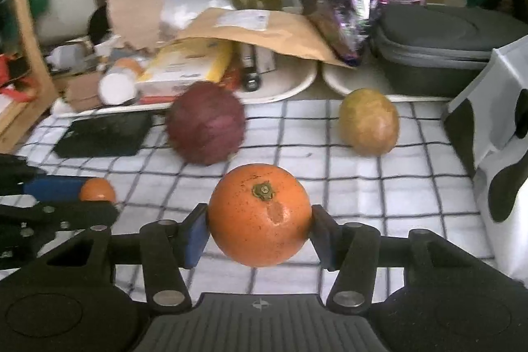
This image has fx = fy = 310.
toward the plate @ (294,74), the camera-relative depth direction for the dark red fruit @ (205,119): farther
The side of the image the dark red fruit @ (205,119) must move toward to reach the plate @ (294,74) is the right.
